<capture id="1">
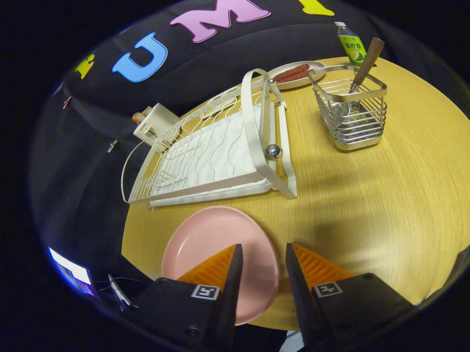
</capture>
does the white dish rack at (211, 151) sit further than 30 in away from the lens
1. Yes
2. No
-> 2
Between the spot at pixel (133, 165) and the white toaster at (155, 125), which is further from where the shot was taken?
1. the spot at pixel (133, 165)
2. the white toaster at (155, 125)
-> 1
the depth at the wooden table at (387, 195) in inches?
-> 4 in.
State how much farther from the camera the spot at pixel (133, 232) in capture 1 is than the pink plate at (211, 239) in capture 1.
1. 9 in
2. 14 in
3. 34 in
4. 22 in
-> 1
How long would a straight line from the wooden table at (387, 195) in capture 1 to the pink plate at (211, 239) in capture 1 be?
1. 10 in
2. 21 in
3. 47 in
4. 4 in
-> 1
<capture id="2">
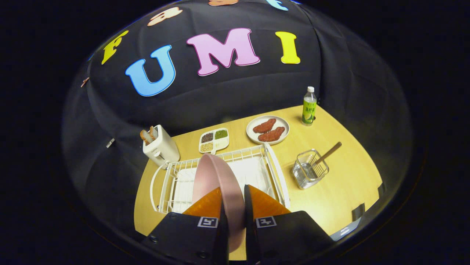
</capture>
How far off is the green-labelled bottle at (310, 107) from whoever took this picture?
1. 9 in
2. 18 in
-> 2
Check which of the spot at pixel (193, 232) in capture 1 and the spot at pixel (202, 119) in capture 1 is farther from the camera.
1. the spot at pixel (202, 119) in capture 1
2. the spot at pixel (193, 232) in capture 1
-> 1
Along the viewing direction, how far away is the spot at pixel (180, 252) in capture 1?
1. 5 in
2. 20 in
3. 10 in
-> 3
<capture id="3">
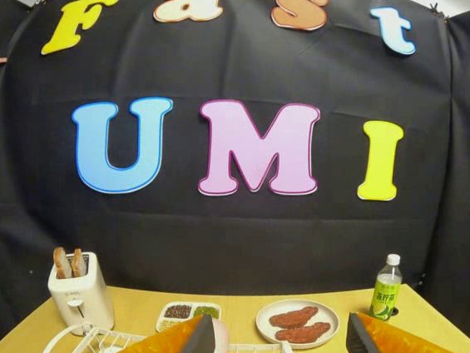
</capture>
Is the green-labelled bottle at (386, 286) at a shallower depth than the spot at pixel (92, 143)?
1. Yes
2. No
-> 1
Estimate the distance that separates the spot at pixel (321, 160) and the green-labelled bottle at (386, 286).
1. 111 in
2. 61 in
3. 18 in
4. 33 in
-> 3
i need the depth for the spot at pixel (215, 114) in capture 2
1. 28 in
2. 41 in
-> 1
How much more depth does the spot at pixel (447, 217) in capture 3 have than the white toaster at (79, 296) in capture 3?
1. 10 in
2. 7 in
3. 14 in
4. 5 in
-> 3
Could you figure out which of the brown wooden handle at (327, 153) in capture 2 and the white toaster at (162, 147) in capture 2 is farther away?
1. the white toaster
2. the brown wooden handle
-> 1
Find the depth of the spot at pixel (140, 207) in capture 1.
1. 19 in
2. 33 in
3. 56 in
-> 1
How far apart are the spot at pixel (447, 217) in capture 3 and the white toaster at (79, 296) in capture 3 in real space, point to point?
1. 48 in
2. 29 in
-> 1
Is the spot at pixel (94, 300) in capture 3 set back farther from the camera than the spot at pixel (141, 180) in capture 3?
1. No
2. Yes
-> 1
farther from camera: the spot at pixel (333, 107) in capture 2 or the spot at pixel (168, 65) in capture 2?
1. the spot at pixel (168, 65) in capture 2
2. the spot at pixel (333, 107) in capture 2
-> 2
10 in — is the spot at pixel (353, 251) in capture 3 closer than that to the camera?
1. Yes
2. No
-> 2
